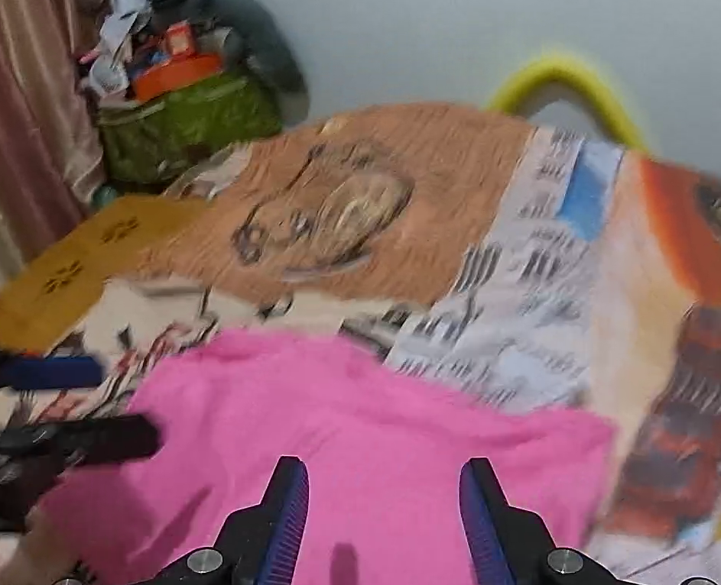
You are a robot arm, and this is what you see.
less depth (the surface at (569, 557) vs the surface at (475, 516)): the surface at (569, 557)
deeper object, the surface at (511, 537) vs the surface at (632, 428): the surface at (632, 428)
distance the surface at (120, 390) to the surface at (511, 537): 34.2 cm
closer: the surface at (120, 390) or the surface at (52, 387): the surface at (52, 387)
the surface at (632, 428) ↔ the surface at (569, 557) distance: 16.0 cm
